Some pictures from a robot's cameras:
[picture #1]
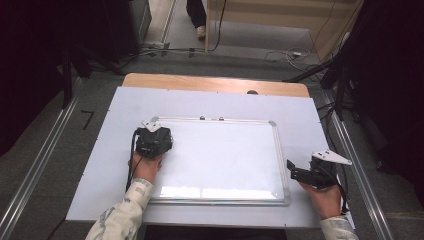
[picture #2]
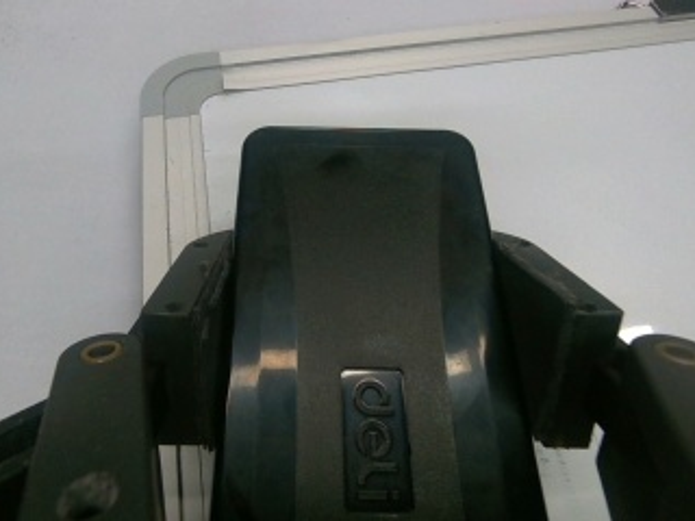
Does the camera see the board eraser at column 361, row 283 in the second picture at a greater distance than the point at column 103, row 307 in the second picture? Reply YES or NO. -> NO
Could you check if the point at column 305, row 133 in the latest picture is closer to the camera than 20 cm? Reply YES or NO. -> YES
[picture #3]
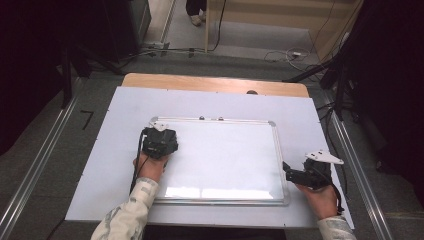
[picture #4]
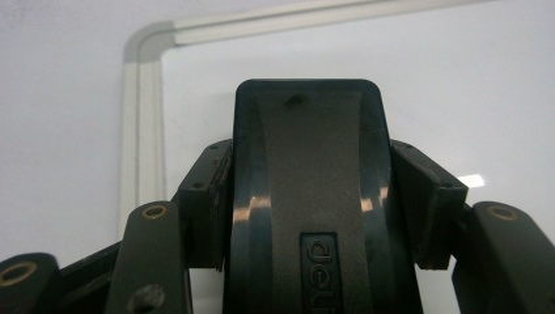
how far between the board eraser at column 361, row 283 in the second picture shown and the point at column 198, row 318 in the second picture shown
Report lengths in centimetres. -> 2.9
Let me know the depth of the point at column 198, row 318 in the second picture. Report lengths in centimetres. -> 6.6
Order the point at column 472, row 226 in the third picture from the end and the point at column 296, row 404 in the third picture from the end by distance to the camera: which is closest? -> point at column 296, row 404 in the third picture from the end
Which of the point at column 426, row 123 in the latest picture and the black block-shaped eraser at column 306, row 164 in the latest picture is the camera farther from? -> point at column 426, row 123 in the latest picture
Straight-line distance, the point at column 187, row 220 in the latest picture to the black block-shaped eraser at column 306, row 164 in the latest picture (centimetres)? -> 3.7
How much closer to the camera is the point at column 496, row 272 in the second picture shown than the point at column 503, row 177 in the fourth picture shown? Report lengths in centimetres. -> 2.2
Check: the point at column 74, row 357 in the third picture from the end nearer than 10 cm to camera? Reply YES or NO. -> YES
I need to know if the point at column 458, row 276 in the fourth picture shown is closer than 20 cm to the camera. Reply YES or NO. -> YES
